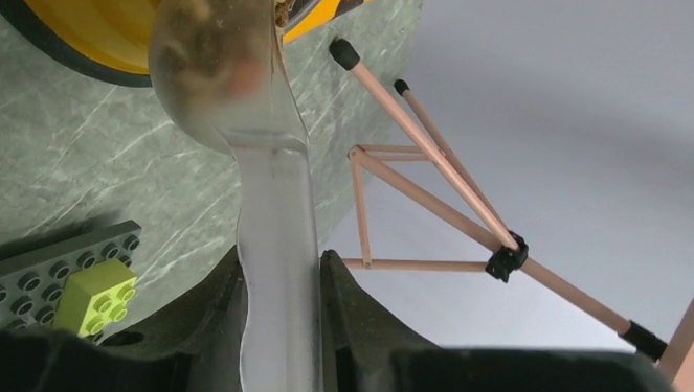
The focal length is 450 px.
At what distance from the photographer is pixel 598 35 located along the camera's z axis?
502mm

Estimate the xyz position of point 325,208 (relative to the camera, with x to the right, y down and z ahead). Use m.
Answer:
(-0.043, 0.024, 0.851)

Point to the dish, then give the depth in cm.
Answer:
(75,10), 15.6 cm

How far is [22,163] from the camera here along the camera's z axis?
0.602 feet

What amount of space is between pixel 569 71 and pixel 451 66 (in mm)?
165

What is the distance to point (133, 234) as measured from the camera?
10.07 inches

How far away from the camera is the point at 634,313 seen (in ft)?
3.420

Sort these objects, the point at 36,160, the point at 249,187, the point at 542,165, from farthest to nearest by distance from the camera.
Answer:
the point at 542,165 > the point at 36,160 > the point at 249,187

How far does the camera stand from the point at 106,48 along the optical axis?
0.592ft

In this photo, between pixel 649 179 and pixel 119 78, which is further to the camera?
pixel 649 179

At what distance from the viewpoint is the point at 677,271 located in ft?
2.658

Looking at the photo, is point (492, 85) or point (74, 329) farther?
point (492, 85)

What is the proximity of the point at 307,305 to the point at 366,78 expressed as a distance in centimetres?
33.5

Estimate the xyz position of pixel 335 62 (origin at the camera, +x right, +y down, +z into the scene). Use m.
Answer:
(-0.012, -0.131, 0.446)

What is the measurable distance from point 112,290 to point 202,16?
6.73 inches

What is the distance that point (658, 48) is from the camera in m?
0.477

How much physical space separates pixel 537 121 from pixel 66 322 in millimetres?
646

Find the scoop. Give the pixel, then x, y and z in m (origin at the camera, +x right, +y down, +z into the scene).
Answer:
(217,43), at (-0.037, -0.043, 0.125)

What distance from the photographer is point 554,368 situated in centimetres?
3.4
